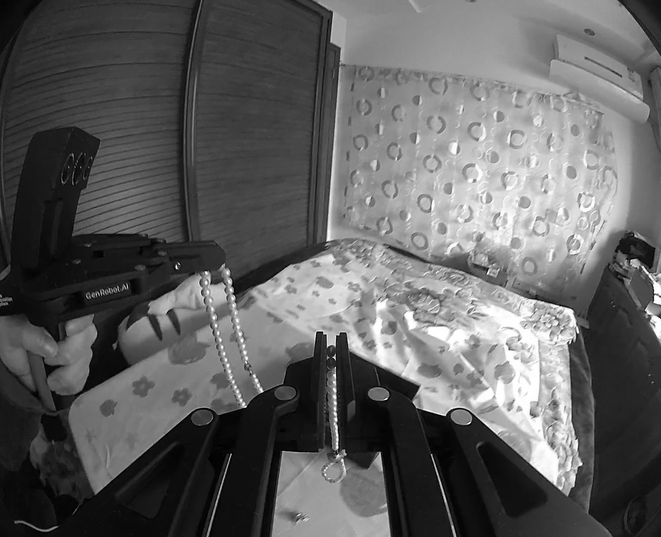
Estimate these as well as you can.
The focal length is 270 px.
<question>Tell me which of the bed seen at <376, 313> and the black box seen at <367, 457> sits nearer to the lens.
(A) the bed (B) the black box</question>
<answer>(B) the black box</answer>
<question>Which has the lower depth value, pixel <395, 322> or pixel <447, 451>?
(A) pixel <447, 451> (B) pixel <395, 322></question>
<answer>(A) pixel <447, 451></answer>
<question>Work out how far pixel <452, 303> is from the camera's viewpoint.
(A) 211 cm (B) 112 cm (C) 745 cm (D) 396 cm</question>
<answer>(B) 112 cm</answer>
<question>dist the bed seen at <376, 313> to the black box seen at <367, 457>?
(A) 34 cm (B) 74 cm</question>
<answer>(B) 74 cm</answer>
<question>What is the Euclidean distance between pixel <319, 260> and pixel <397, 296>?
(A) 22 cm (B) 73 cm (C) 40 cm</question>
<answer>(C) 40 cm</answer>
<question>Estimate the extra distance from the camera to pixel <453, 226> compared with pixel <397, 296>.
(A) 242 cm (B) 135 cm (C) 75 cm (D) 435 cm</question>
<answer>(C) 75 cm</answer>
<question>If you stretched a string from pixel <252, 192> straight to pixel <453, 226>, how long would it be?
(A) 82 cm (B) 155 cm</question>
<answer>(B) 155 cm</answer>
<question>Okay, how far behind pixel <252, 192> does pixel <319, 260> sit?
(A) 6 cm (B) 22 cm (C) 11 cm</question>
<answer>(B) 22 cm</answer>
